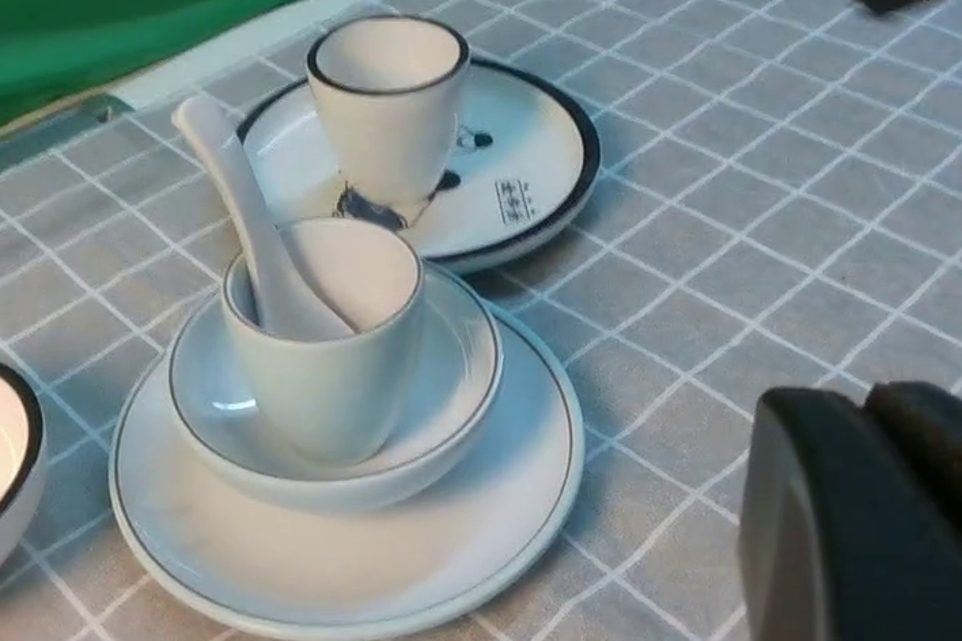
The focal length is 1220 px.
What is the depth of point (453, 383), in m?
0.463
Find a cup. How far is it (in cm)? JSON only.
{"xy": [330, 385], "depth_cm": 42.2}
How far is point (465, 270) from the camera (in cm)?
55.7
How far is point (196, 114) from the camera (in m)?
0.438
